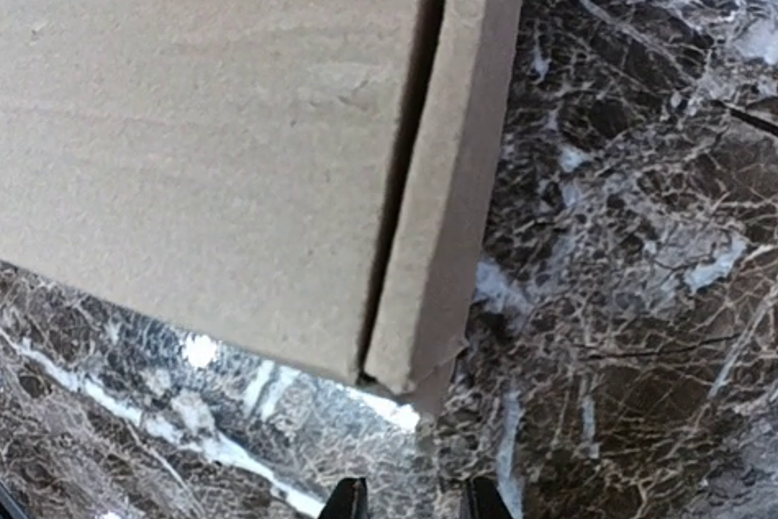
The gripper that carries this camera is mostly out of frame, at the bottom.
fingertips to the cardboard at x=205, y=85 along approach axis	1.5 centimetres
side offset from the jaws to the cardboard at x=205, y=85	Left 3.1 centimetres
